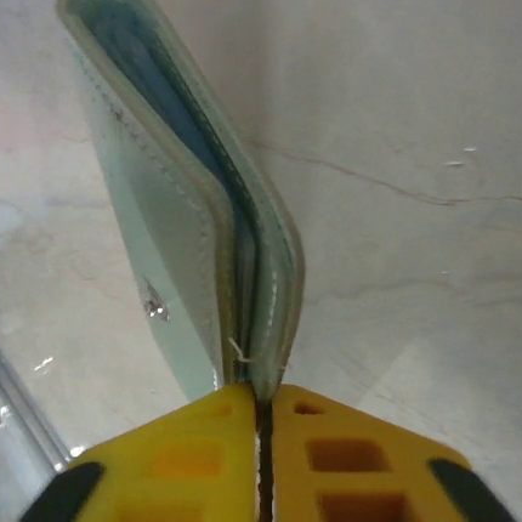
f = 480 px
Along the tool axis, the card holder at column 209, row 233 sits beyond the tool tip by 0.8 cm.
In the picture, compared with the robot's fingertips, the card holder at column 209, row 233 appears higher.
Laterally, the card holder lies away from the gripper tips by 1.0 cm left.
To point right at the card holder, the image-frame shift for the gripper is up.
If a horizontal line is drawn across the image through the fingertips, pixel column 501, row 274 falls above it.
